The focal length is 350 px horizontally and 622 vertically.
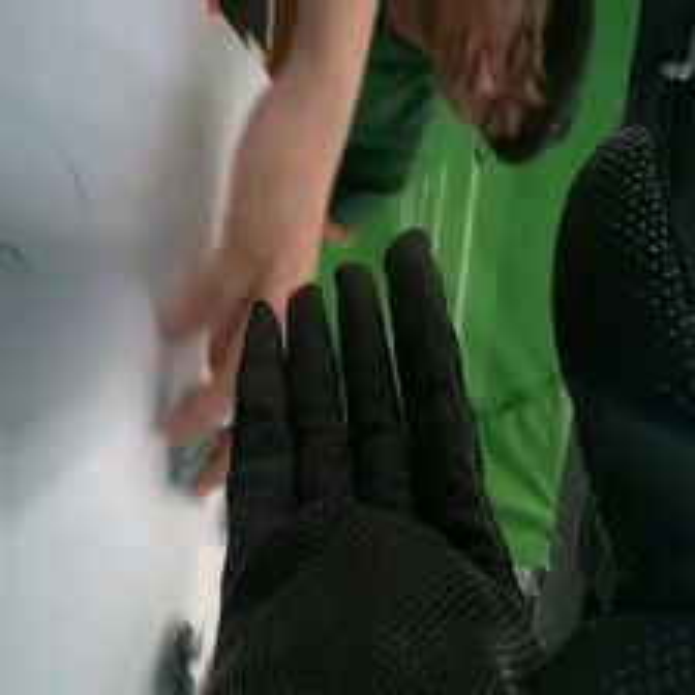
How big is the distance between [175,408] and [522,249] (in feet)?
4.39

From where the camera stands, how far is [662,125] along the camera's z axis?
1.87 m

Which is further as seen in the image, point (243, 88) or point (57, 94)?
point (243, 88)

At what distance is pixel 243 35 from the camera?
283 mm

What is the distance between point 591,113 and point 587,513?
152.2cm

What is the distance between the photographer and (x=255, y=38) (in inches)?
12.19

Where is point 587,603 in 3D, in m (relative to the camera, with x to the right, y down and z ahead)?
(1.560, 0.957, 2.285)

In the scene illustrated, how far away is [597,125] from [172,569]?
1.51m

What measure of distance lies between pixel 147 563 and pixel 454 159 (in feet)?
4.24

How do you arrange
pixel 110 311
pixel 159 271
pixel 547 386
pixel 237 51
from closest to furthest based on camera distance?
pixel 110 311, pixel 159 271, pixel 237 51, pixel 547 386

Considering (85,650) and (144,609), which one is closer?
(85,650)

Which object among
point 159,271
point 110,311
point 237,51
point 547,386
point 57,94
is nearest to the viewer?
point 57,94

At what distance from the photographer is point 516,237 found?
1.30 meters

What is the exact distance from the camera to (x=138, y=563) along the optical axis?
0.19 m

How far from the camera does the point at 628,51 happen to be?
3.976ft

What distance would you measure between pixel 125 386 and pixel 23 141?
7.7cm

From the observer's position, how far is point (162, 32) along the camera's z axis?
0.592ft

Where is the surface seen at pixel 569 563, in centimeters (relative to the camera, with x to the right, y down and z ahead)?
(151.7, 85.2, 241.4)

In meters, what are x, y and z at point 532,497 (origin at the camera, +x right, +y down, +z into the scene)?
(0.720, 0.341, 1.384)

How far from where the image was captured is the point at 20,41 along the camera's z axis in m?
0.11

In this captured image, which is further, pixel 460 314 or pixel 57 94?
pixel 460 314

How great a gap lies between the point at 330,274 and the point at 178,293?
3.769 ft

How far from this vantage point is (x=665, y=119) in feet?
6.09
